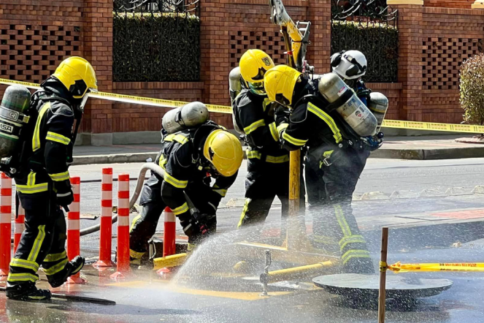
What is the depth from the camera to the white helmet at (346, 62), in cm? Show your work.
Edge pixels: (330, 63), (367, 63)
True span across the view ≈ 28.8 cm
Apparent span = 367 - 330 = 37 px
Focal length ≈ 1830 px
Distance = focal length × true span / apparent span = 1830 × 28.8 / 37 = 1424.4 cm
